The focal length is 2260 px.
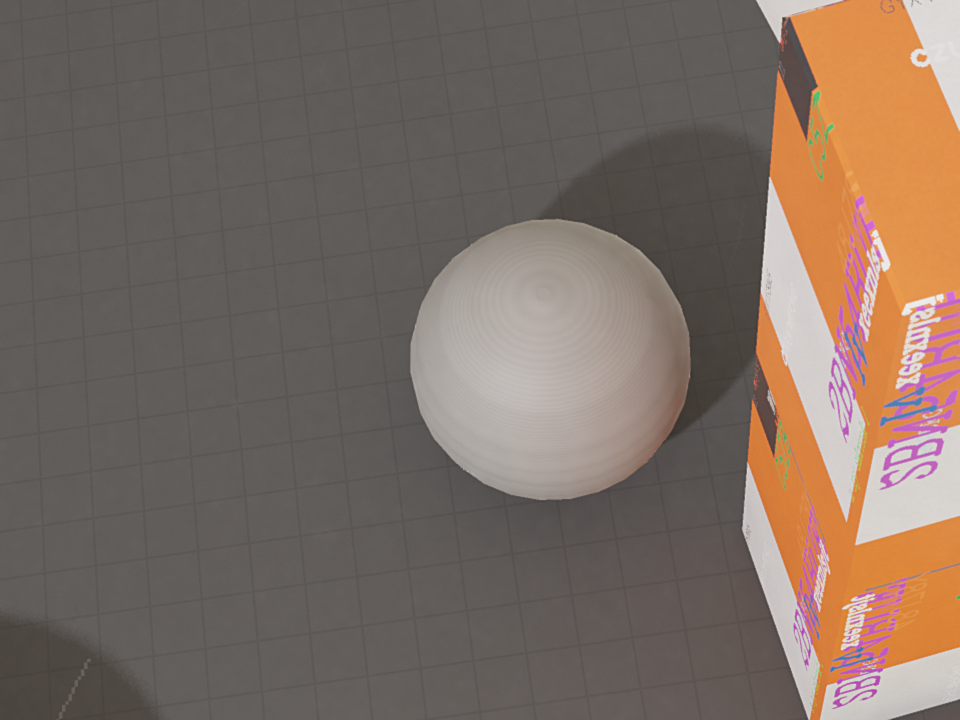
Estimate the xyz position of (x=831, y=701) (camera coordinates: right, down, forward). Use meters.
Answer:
(0.066, 0.064, 0.427)

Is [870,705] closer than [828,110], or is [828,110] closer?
[828,110]

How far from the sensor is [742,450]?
477mm

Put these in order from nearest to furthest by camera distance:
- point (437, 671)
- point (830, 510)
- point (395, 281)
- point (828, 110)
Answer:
point (828, 110) < point (830, 510) < point (437, 671) < point (395, 281)

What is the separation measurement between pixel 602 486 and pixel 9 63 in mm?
186

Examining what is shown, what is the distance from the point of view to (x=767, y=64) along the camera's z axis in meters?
0.519

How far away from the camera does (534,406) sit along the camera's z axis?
0.432 metres

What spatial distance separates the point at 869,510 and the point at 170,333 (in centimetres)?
20.6

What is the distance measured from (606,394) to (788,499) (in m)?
0.047

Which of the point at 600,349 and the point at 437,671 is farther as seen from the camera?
the point at 437,671

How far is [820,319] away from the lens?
332 millimetres

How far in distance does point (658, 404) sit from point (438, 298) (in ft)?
0.158

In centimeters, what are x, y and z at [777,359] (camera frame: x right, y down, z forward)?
(4.9, 0.0, 37.5)

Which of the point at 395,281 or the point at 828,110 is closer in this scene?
the point at 828,110

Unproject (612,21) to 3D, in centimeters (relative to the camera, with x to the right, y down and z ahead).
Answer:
(3.1, -7.9, 52.7)

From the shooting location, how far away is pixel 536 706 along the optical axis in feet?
1.497

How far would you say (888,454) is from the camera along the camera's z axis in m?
0.322

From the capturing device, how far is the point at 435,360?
44.2 cm

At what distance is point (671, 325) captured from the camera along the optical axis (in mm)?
444

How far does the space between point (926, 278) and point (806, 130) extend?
0.111 ft

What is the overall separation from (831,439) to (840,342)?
3.0 centimetres

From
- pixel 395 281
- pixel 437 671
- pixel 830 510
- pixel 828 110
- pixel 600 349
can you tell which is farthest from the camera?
pixel 395 281

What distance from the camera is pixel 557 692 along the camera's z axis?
0.457 m
